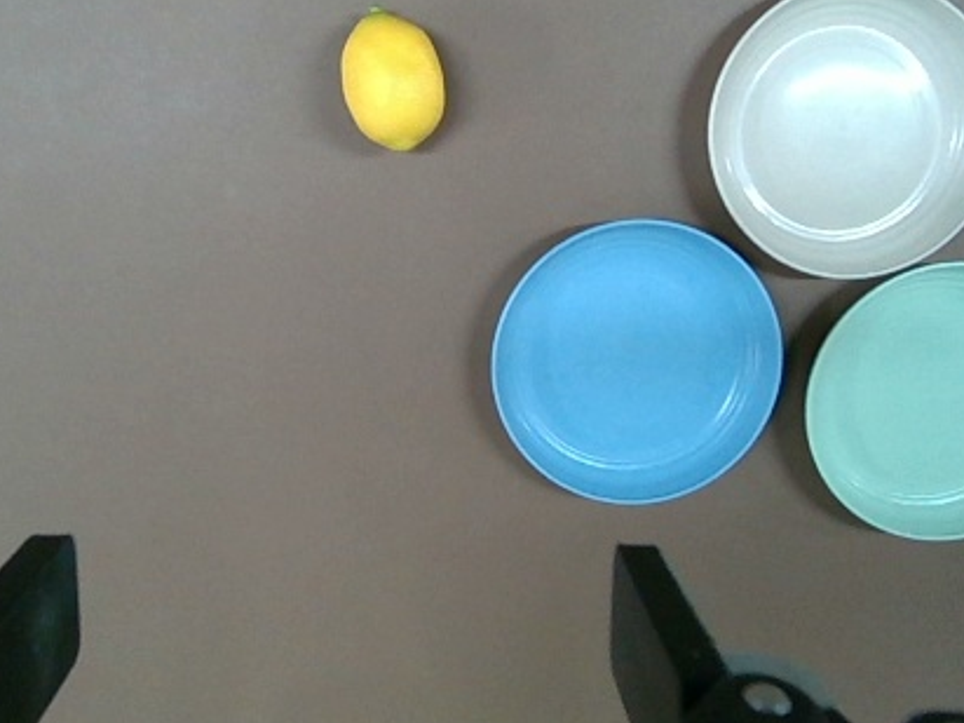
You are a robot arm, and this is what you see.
Operator: How far into the scene is the lemon, counting from the camera?
1) 55.6 centimeters 2) 29.9 centimeters
Robot: 1
Operator: the bright blue plate, width
1) 10.2 centimeters 2) 70.8 centimeters 3) 19.4 centimeters 4) 37.1 centimeters
Robot: 3
Operator: What's the range from the camera to the bright blue plate?
1) 204.4 centimeters 2) 35.1 centimeters 3) 113.6 centimeters 4) 63.1 centimeters
Robot: 4
